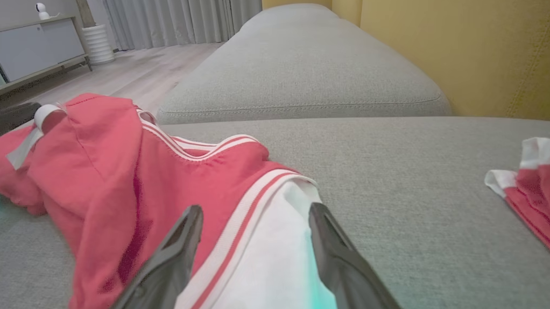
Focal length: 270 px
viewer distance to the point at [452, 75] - 54.8 cm
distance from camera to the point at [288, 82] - 51.0 cm
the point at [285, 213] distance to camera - 13.9 cm
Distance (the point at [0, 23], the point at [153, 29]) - 161.8 cm
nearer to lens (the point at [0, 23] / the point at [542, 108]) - the point at [542, 108]
